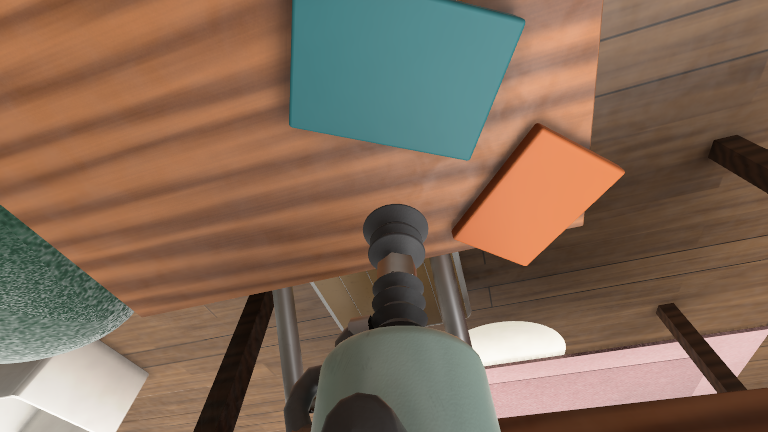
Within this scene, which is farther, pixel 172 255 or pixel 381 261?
pixel 172 255

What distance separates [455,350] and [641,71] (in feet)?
3.534

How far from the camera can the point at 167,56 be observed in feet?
1.082

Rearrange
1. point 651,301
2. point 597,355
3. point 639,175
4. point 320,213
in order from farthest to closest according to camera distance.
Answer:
point 597,355 > point 651,301 > point 639,175 > point 320,213

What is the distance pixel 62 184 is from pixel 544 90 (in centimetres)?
60.0

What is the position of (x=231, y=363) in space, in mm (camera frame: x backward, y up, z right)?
(-839, -379, -391)

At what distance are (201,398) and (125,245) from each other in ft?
6.454

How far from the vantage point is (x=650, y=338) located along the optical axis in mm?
1573

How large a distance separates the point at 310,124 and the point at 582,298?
4.814 feet

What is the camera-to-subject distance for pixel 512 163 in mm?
383

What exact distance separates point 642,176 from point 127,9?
127.4cm

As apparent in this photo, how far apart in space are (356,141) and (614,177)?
0.311 meters

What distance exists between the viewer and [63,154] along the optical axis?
39.7cm

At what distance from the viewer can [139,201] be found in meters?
0.439

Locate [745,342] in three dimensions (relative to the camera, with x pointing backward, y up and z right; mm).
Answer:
(-1552, -601, 1716)

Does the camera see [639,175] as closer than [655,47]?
No

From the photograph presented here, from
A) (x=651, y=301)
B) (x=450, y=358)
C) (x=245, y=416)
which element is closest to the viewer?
(x=450, y=358)

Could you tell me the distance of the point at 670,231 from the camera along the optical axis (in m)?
1.161

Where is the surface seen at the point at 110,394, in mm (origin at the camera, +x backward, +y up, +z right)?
(-1580, -863, -1322)

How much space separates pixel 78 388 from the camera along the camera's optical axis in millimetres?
1461

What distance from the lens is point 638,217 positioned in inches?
44.22

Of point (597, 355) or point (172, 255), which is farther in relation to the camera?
point (597, 355)

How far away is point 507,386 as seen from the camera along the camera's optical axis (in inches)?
71.73
